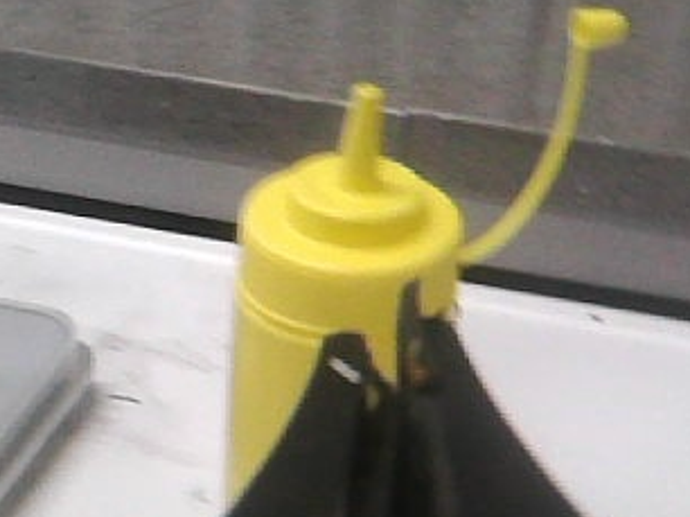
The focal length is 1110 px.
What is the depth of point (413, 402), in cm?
9.5
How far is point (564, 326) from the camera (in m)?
0.54
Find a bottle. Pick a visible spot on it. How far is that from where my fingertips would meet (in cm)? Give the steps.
Where the fingertips would meet: pixel (400, 415), depth: about 11.7 cm
Bottle: pixel (346, 226), depth: about 28.5 cm
Ahead = object depth - fingertip depth = 28.5 - 11.7 = 16.8 cm
Right of the fingertips: about -1.0 cm
Down from the fingertips: about -0.2 cm
Total distance = sqrt(ahead^2 + right^2 + down^2) = sqrt(16.8^2 + (-1.0)^2 + (-0.2)^2) = 16.8 cm
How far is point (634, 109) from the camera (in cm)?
55.7
